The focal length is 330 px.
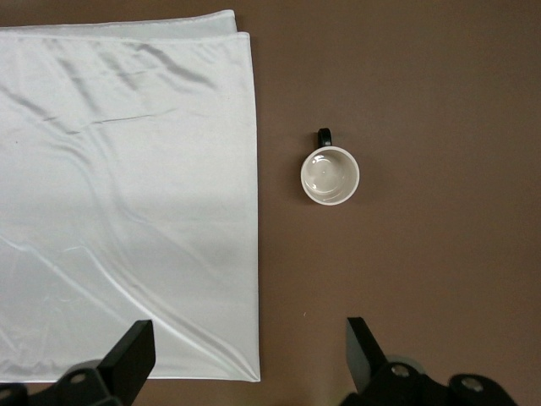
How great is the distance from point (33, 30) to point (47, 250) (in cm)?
41.4

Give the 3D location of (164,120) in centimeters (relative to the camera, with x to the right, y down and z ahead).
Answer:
(-20.1, -15.6, 60.8)

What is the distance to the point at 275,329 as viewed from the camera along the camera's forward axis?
2.180 feet

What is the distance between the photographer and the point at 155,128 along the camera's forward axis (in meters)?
0.610

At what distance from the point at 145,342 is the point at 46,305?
688mm

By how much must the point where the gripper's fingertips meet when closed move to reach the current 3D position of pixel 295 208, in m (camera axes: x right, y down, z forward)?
(0.055, -0.052, 0.463)

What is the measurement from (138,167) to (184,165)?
90 mm

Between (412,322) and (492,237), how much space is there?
0.227 metres

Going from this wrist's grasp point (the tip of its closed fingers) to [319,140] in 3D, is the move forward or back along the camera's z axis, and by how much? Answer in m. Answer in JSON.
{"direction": "forward", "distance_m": 0.404}

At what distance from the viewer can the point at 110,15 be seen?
58.5 cm

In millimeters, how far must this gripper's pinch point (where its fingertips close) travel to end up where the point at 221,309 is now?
526

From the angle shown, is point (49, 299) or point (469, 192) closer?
point (469, 192)

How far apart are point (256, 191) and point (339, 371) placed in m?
0.412

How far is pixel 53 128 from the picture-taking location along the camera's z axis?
615 mm

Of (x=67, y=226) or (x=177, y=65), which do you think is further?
(x=67, y=226)

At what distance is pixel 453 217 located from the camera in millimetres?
618

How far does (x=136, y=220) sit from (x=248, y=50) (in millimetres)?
384

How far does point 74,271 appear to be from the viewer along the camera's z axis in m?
0.658

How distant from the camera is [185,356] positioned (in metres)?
0.675

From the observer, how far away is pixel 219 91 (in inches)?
23.48

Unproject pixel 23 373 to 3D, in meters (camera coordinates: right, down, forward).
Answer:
(-0.529, 0.359, 0.690)

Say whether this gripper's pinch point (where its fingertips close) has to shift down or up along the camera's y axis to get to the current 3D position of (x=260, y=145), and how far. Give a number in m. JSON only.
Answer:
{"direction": "up", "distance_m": 0.170}

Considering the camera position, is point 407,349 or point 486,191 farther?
point 407,349

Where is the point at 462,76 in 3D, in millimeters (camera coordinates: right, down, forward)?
(341, -229, 580)

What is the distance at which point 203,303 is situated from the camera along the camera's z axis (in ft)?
2.160
